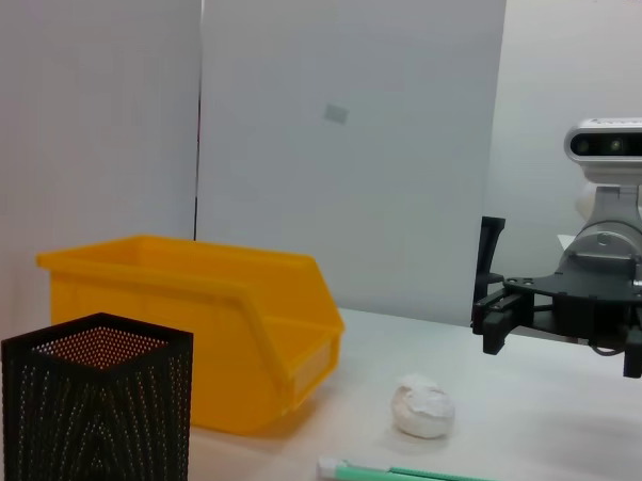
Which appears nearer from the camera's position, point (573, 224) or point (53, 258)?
point (53, 258)

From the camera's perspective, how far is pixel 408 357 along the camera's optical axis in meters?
0.69

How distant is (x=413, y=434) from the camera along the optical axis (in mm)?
513

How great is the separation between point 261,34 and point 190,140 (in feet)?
0.57

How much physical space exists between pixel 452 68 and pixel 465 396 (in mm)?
428

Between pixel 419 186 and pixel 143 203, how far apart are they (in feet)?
1.17

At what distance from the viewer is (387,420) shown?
0.53 m

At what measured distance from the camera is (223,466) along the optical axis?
0.44 meters

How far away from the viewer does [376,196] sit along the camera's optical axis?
34.46 inches

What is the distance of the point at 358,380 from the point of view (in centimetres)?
62.0

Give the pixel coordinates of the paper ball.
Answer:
(421,405)

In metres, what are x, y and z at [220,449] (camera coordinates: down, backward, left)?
(0.150, -0.464, 0.072)

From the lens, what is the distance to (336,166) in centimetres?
88.3

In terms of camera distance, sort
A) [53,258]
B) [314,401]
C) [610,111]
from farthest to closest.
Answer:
[610,111]
[314,401]
[53,258]

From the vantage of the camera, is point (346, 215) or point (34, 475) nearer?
point (34, 475)

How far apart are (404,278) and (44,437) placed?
0.61m

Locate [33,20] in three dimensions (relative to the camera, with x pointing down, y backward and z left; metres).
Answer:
(-0.202, -0.599, 0.263)

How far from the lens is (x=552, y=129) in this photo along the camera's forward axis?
266.0 centimetres
